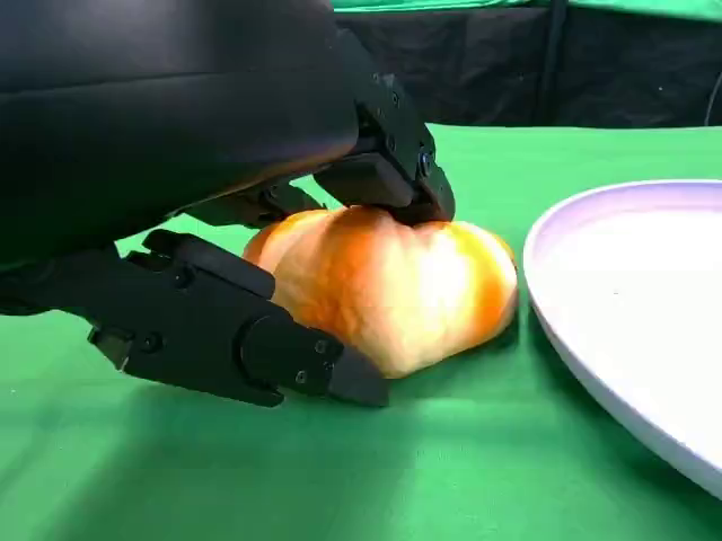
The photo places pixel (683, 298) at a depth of 17.2 cm.
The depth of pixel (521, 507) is 10.8 cm.
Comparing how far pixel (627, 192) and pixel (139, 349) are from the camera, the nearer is pixel (139, 349).
